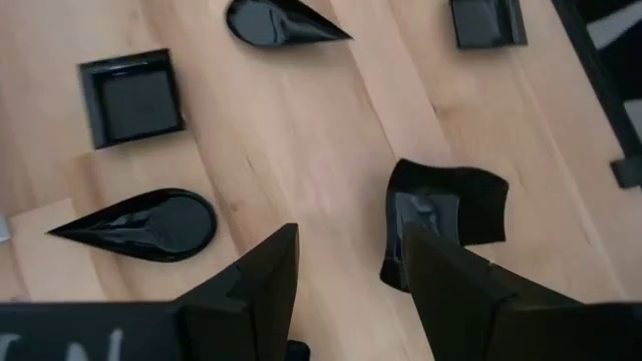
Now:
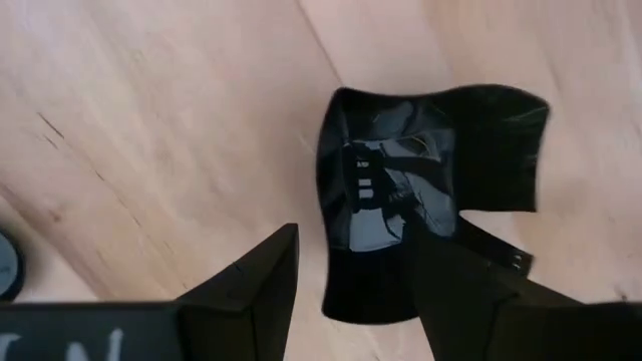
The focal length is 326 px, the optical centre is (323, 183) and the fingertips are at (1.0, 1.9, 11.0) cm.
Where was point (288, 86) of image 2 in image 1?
[366, 159]
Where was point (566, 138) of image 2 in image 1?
[528, 214]
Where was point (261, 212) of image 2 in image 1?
[345, 227]
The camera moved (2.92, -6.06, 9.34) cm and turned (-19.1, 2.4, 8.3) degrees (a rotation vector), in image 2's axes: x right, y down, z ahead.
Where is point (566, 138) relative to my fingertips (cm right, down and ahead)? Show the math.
Match in image 1: (528, 214)
Lens distortion: small
With the camera's turn undone = (528, 214) rotated by (19.1, -2.4, -8.3) degrees = (511, 75)
Parallax in y = 75 - 138 = -63 px
Pixels from centre = 75 - 183 = -108 px
Depth = (focal length × move down - pixels from centre × move ahead) / parallax = (326 × (-6.06) - (-108) × 9.34) / (-63) = (-1975.56 - (-1008.72)) / (-63) = -966.84 / (-63) = 15.3 cm
Right of the camera = (x - centre x) × depth / focal length = (566 - 323) × 15.3 / 326 = 11.4 cm
Down from the camera = (y - centre y) × depth / focal length = (138 - 183) × 15.3 / 326 = -2.1 cm
From the fingertips = (right, down, depth) - fingertips = (11.4, -2.1, 15.3) - (1.0, 1.9, 11.0) = (10.4, -4.0, 4.3) cm
Between the fingers? no
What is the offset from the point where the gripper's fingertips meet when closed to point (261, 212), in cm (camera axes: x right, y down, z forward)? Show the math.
Match in image 1: (345, 227)
Lens distortion: small
With the camera's turn undone = (345, 227) rotated by (19.1, -2.4, -8.3) degrees = (330, 115)
Parallax in y = 115 - 212 = -97 px
Pixels from centre = 115 - 183 = -68 px
Depth = (focal length × move down - pixels from centre × move ahead) / parallax = (326 × (-6.06) - (-68) × 9.34) / (-97) = (-1975.56 - (-635.12)) / (-97) = -1340.44 / (-97) = 13.8 cm
Right of the camera = (x - centre x) × depth / focal length = (261 - 323) × 13.8 / 326 = -2.6 cm
Down from the camera = (y - centre y) × depth / focal length = (212 - 183) × 13.8 / 326 = 1.2 cm
From the fingertips = (right, down, depth) - fingertips = (-2.6, 1.2, 13.8) - (1.0, 1.9, 11.0) = (-3.6, -0.7, 2.8) cm
Between the fingers? no
